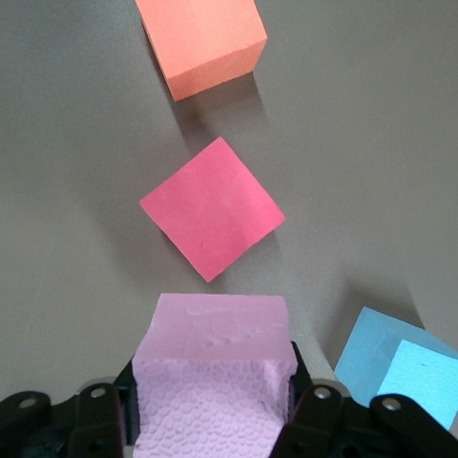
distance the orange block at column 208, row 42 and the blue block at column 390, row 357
around 21.9 cm
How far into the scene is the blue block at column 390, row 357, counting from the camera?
around 23.7 cm
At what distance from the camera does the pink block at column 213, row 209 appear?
around 21.0 cm
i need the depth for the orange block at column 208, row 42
around 19.8 cm
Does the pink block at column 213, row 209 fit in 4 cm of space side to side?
no
